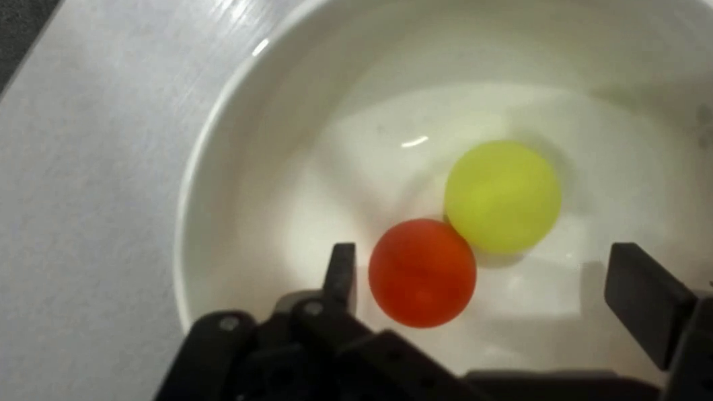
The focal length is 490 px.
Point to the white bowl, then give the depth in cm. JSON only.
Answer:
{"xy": [255, 82], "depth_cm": 13.6}

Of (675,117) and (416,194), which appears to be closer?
(675,117)

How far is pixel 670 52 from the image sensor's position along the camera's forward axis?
0.424ft

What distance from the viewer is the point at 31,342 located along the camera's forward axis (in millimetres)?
247

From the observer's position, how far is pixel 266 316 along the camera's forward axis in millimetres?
180

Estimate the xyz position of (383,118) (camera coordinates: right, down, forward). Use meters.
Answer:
(0.010, -0.031, 0.184)

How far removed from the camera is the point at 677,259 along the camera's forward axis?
16.8 cm

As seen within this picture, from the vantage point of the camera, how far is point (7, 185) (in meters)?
0.228

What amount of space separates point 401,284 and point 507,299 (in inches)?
2.23

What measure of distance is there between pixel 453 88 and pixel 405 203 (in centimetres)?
4.8

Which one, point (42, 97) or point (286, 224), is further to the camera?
point (42, 97)

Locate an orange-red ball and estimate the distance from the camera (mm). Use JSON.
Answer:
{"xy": [421, 273], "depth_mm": 169}

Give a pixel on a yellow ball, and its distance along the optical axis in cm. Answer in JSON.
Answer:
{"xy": [504, 197], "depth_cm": 16.1}

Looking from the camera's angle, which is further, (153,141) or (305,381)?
(153,141)

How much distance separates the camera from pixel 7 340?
24.9 centimetres

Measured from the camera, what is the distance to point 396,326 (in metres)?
0.204

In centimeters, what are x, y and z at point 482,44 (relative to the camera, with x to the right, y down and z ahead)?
(4.4, -5.4, 16.8)

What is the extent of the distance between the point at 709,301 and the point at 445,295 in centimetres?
7.8

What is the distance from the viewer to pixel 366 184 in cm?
19.3

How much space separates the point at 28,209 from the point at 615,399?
24.2 cm
